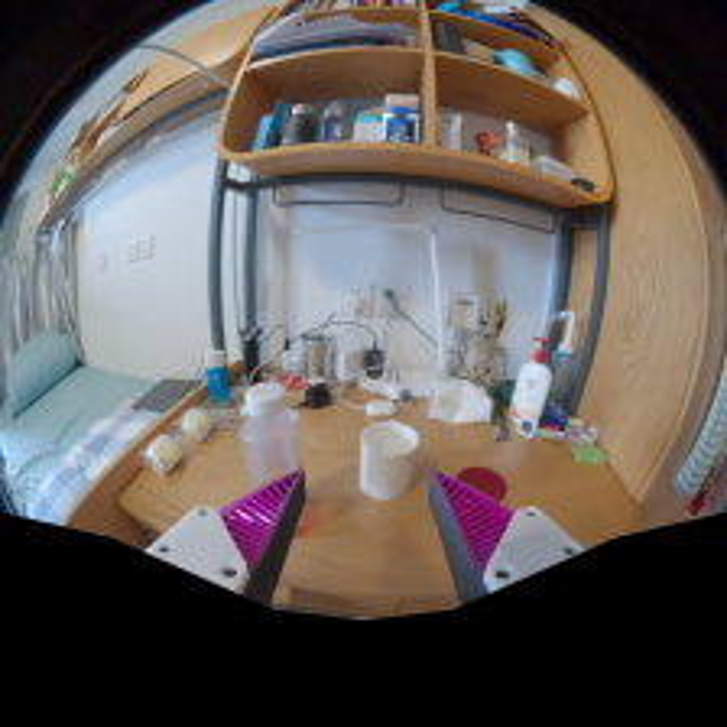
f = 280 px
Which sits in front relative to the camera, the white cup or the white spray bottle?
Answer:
the white cup
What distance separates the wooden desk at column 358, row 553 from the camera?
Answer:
10.9 inches
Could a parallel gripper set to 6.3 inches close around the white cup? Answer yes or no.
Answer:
yes
